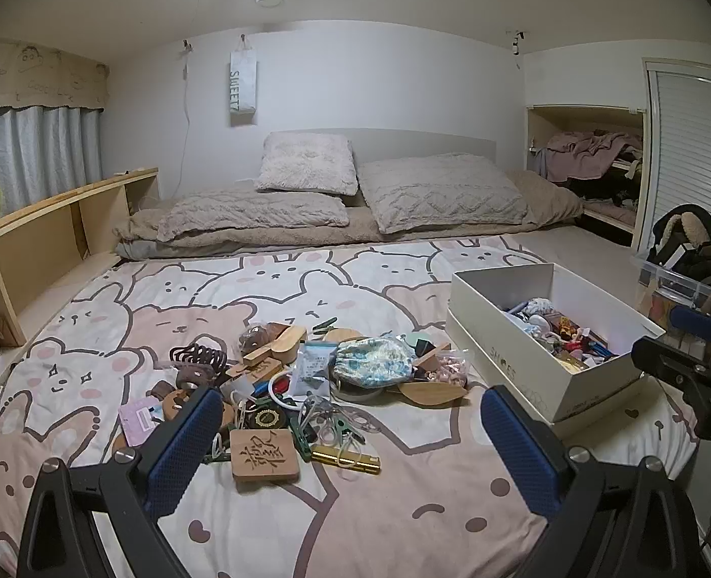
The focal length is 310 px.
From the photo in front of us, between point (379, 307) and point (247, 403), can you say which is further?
point (379, 307)

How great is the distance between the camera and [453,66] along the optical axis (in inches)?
49.07

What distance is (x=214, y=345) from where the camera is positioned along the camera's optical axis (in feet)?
1.76

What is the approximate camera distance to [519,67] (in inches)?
50.31

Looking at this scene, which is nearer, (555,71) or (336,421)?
(336,421)

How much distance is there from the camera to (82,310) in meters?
0.57

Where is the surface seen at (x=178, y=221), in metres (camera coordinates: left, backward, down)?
(0.604, -0.921, -0.237)

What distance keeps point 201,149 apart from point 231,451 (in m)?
1.37

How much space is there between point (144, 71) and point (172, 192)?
2.223 feet

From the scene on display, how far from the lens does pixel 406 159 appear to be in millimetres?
1287

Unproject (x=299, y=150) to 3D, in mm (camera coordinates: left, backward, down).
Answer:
(222, -1140, -555)

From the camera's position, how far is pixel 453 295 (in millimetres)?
530

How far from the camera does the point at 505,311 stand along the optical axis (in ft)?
1.91

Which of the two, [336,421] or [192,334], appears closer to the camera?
[336,421]

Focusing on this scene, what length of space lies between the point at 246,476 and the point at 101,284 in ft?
2.67

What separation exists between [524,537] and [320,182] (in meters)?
1.18

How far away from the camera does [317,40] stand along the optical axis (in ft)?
3.58
